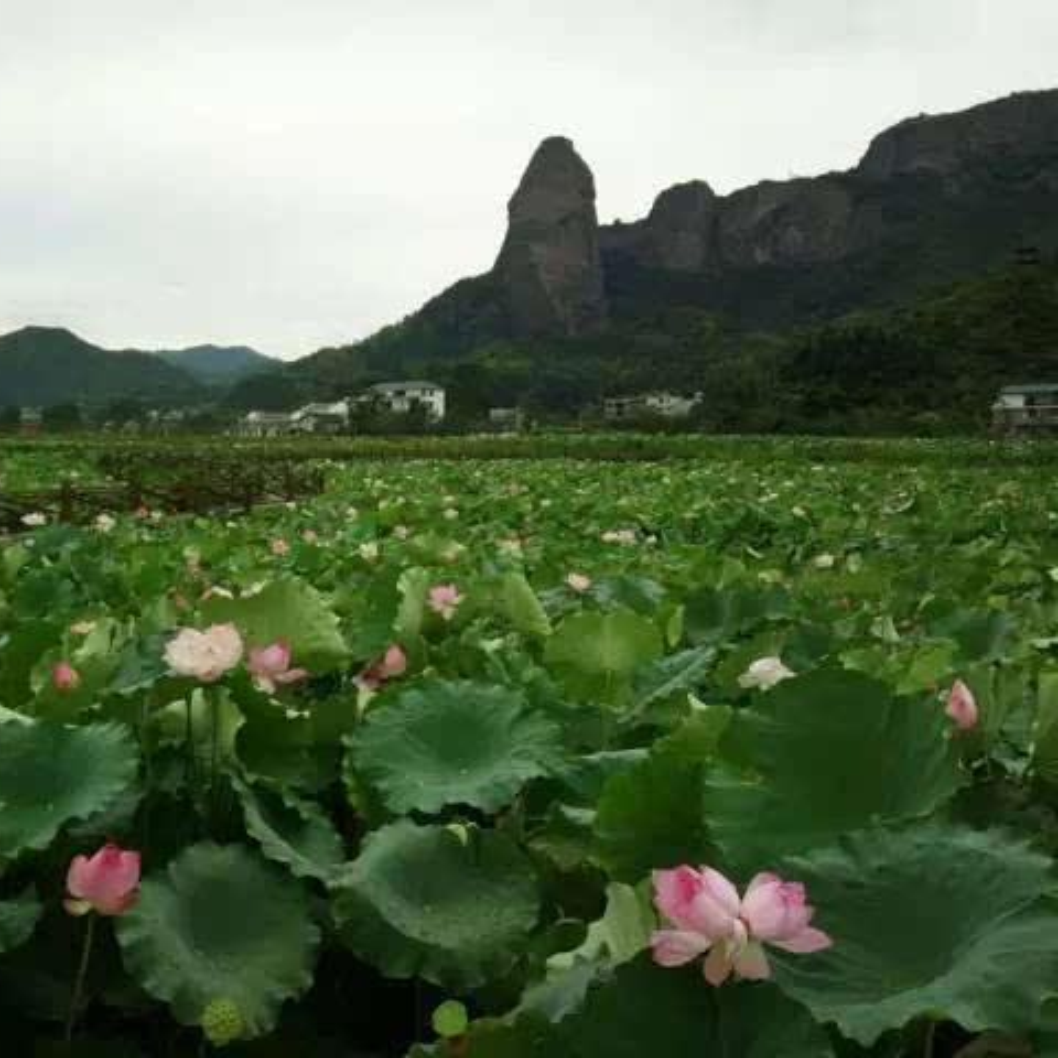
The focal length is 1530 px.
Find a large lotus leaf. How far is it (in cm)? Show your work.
Position in the image: (823, 765)
Edge pixels: (706, 807), (948, 721)
Span in the image = sqrt((948 - 706)**2 + (807 - 721)**2) = 257 px
Physical span ~ 48.0 cm
Distance = focal length * physical span / span in the image = 1530 * 48.0 / 257 = 285.8 cm
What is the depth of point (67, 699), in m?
2.880
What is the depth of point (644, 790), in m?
2.851
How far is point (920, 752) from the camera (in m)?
2.849
